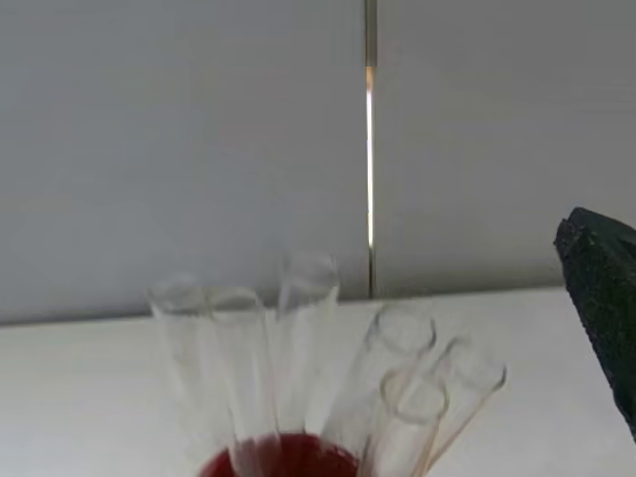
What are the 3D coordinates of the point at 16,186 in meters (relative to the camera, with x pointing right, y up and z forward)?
(-0.159, 0.028, 0.373)

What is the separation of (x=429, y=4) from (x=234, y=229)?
0.520 ft

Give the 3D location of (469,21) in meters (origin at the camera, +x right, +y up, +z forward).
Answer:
(0.064, 0.093, 0.332)

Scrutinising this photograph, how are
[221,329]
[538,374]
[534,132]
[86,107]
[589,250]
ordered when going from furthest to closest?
1. [221,329]
2. [538,374]
3. [534,132]
4. [86,107]
5. [589,250]

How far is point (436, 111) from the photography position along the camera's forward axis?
0.365 m

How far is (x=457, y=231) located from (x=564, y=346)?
8.3 centimetres

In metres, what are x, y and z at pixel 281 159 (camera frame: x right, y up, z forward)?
(-0.020, 0.040, 0.377)

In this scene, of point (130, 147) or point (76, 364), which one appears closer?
point (130, 147)

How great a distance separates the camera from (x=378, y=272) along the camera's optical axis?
0.444 metres

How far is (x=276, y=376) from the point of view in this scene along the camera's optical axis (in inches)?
16.32

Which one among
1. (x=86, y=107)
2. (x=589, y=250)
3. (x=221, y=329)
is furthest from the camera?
(x=221, y=329)

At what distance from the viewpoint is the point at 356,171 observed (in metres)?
0.388

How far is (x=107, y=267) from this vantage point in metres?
0.425

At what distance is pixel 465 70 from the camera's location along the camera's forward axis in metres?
0.350

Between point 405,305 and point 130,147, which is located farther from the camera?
point 405,305

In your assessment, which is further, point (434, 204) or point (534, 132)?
point (434, 204)

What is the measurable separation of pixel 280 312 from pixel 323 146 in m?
0.120

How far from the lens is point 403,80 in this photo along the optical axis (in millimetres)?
351

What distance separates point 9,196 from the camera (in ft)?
1.240

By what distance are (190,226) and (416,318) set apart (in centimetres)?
13.7

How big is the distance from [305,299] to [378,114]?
5.33 inches

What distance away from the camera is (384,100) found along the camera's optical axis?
358mm

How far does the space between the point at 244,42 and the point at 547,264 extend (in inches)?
8.88
